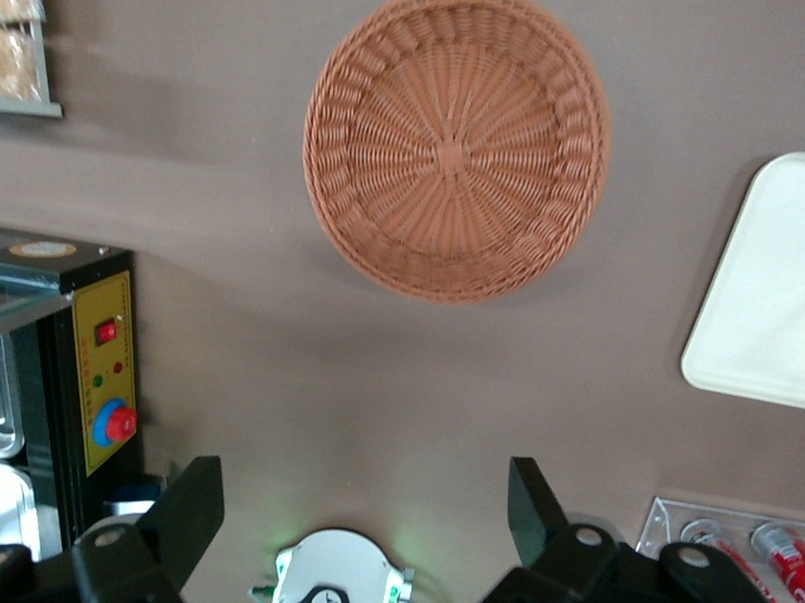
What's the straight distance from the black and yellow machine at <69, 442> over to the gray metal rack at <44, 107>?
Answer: 0.363 m
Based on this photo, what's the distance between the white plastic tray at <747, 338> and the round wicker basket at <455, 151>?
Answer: 0.393 m
